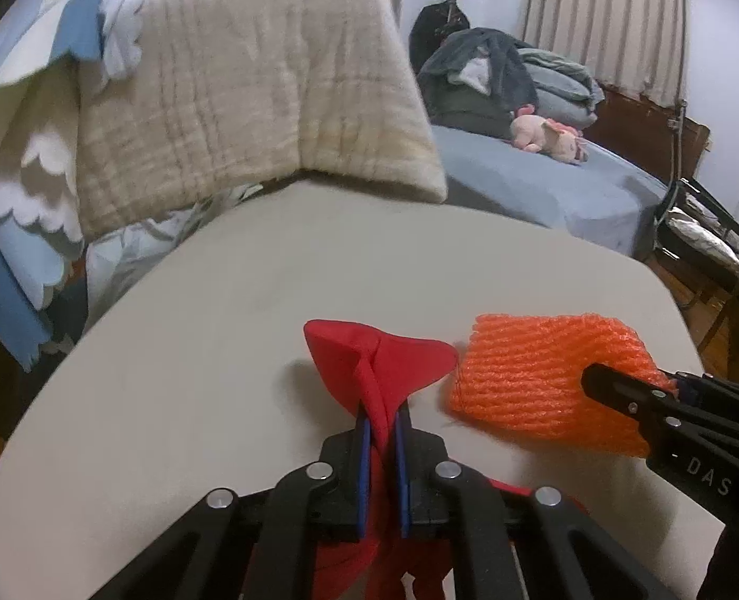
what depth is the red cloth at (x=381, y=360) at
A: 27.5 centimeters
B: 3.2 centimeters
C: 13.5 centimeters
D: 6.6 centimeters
C
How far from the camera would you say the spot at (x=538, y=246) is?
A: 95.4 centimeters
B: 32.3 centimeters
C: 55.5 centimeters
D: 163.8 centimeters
B
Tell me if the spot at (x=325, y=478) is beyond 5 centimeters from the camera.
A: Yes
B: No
A
